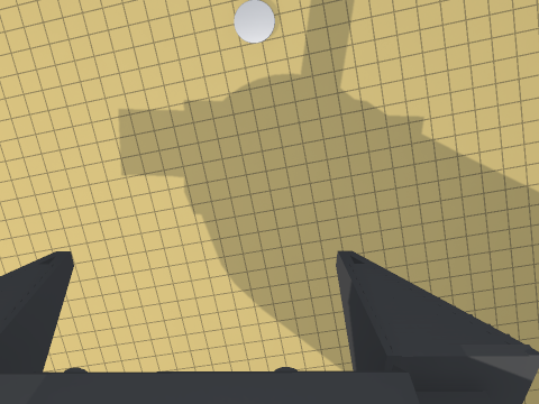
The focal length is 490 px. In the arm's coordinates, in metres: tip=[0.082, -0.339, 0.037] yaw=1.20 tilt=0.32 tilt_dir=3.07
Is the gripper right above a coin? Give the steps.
Coin: at (254, 21)
Where the gripper would land: (248, 169)
Gap right in the picture ≈ 0.004 m
Gap up in the picture ≈ 0.073 m
Picture right, in the arm's axes = (cos(yaw), sin(yaw)) = (cos(1.20), sin(1.20)) = (0.362, 0.932)
Picture up, in the arm's axes = (-sin(yaw), cos(yaw)) = (-0.932, 0.362)
Move = gap right × picture right + gap up × picture up = 0.004 × (0.362, 0.932) + 0.073 × (-0.932, 0.362) = (-0.067, 0.030) m
Goal = tip + move = (0.082, -0.339) + (-0.067, 0.030) = (0.015, -0.309) m
Length of the move = √((-0.067)² + 0.030²) = 0.073 m
Lined up (within 0.02 m)? 0.073 ≥ 0.02, so no
